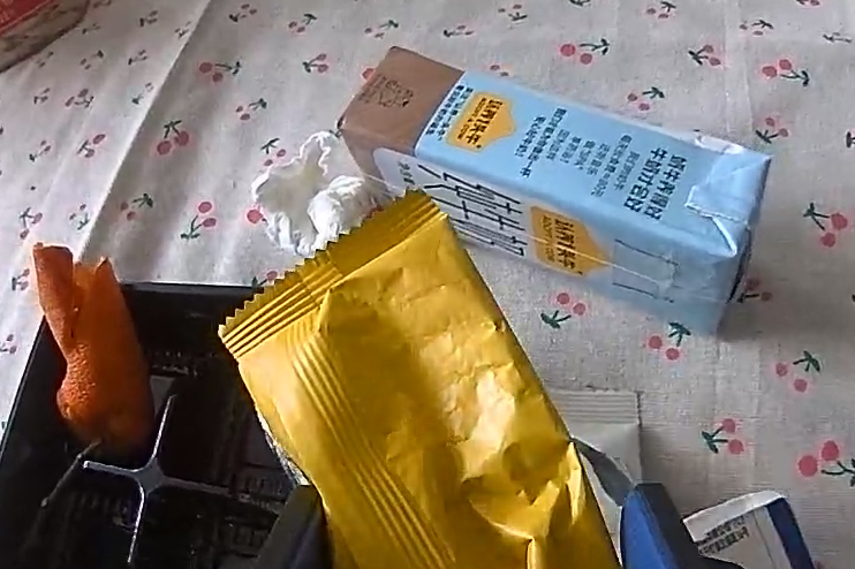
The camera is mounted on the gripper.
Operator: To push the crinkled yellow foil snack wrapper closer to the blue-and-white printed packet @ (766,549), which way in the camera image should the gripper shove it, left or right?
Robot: right
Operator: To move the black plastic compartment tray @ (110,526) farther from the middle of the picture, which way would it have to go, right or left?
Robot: left
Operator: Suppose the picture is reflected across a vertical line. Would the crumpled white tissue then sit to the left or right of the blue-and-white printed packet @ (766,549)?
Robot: right
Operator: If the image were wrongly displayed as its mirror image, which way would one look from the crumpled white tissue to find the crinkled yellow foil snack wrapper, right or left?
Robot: left
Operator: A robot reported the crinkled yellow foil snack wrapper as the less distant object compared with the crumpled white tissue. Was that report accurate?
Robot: yes
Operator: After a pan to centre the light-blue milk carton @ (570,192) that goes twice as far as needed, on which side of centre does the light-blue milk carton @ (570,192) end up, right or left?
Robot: left
